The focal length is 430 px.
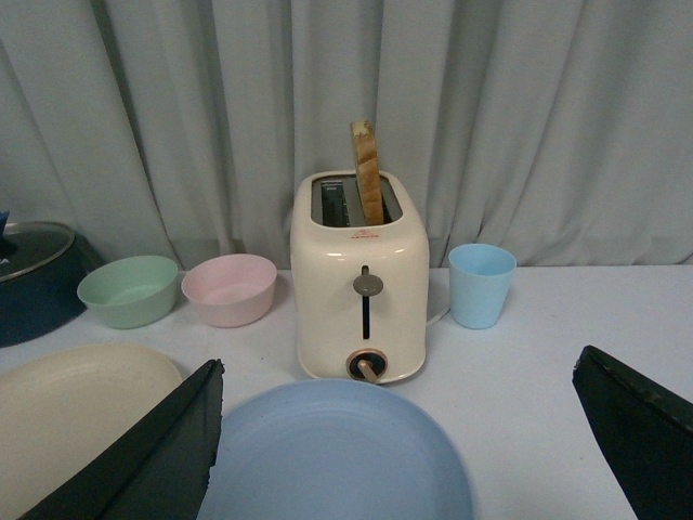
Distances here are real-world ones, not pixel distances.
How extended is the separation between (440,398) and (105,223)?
0.48 m

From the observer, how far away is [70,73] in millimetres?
468

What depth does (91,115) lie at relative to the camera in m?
0.49

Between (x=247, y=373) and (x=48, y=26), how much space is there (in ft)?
1.36

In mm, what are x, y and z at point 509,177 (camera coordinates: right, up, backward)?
(203, 110, -538)

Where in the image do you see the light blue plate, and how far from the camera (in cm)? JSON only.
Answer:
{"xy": [337, 456], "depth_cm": 36.1}

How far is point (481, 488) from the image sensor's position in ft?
1.13

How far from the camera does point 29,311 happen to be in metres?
0.50

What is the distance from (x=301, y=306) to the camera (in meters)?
0.40

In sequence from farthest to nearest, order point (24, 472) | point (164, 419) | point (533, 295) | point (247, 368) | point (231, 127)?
point (533, 295)
point (231, 127)
point (247, 368)
point (24, 472)
point (164, 419)

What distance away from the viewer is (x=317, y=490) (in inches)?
13.22

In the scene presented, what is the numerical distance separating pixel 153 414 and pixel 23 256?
558 millimetres

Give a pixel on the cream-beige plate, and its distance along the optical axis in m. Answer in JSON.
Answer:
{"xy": [76, 406], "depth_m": 0.416}

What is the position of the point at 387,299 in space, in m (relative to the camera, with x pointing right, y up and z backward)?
(0.035, -0.030, -0.377)

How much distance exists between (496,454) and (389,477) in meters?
0.10

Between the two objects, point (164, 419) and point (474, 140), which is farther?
point (474, 140)

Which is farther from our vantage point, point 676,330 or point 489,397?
point 676,330

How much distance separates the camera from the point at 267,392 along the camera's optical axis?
1.288ft

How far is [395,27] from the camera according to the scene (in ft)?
1.45
